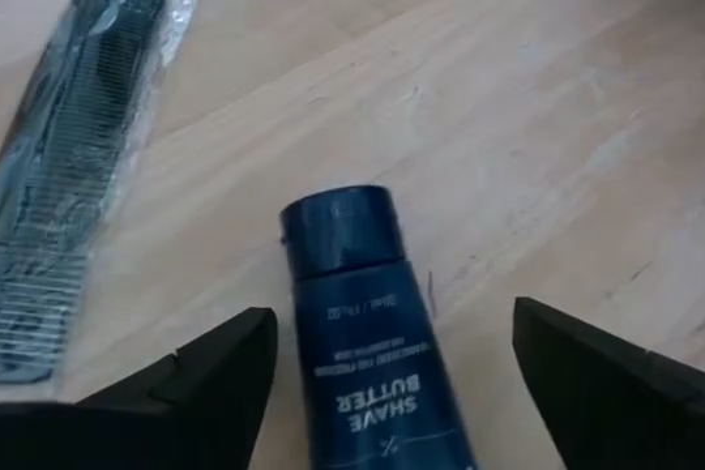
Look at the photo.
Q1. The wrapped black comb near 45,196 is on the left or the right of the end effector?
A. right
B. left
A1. B

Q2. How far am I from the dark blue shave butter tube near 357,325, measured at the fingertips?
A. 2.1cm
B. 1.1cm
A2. A

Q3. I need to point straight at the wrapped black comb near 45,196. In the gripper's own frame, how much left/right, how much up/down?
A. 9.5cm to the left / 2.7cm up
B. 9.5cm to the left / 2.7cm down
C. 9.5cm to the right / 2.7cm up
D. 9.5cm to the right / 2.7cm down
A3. A

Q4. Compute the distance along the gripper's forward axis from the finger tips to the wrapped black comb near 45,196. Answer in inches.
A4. 0.6in.

